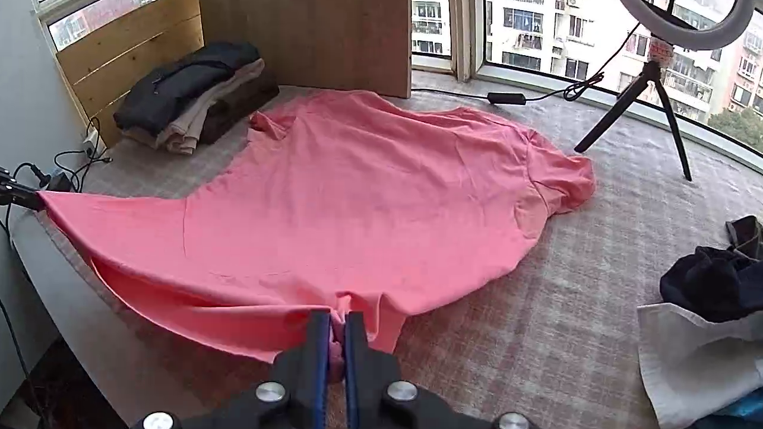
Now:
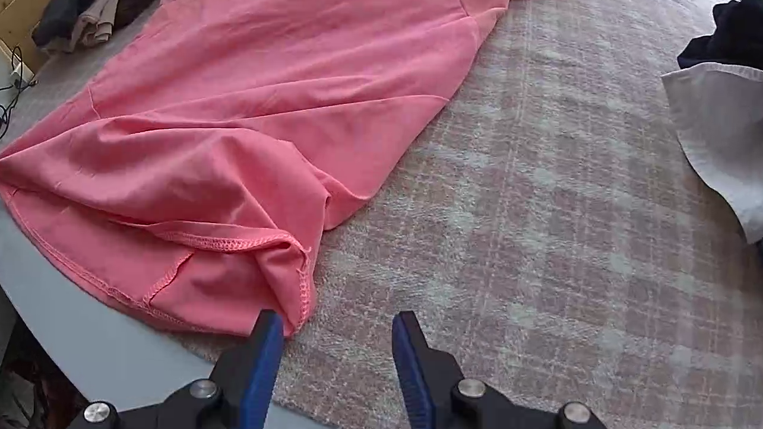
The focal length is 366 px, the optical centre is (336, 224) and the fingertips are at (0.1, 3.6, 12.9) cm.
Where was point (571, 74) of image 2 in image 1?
[571, 301]
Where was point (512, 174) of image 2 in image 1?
[510, 385]
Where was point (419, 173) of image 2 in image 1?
[451, 378]
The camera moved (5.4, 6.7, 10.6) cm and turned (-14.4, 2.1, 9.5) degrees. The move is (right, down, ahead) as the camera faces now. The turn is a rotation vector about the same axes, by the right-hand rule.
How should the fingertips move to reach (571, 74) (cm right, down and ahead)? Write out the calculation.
Same point in image 1: (571, 301)
Lens distortion: too large to triangulate
Depth by eye ≈ 20.2 cm
Right of the camera ≈ 16.5 cm
Down from the camera ≈ -10.5 cm
From the fingertips = (right, down, depth) - fingertips = (16.5, -10.5, 20.2) - (0.1, 3.6, 12.9) = (16.4, -14.1, 7.3) cm
If I closed now, would that point be between the fingertips? no
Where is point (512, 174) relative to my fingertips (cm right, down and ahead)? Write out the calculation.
Same point in image 1: (510, 385)
Lens distortion: too large to triangulate
Depth by eye ≈ 17.6 cm
Right of the camera ≈ 9.3 cm
Down from the camera ≈ -2.6 cm
From the fingertips = (right, down, depth) - fingertips = (9.3, -2.6, 17.6) - (0.1, 3.6, 12.9) = (9.2, -6.2, 4.7) cm
If I closed now, would that point be between the fingertips? no
